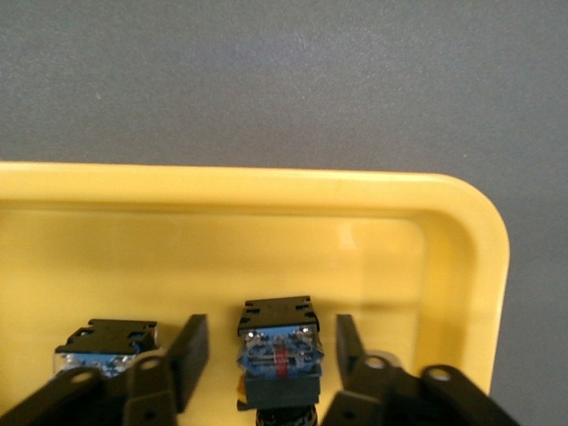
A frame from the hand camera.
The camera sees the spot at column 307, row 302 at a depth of 17cm.
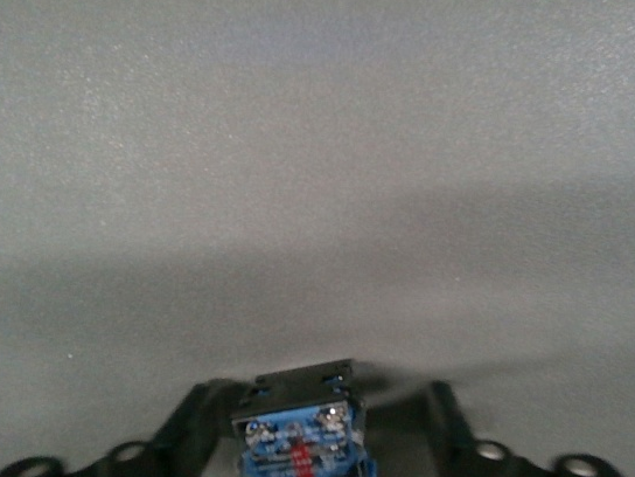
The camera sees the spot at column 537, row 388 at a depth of 14cm.
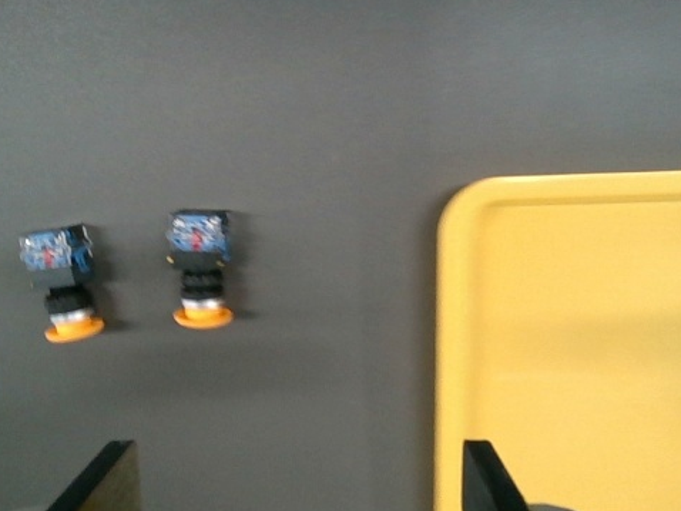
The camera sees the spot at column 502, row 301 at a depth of 39cm.
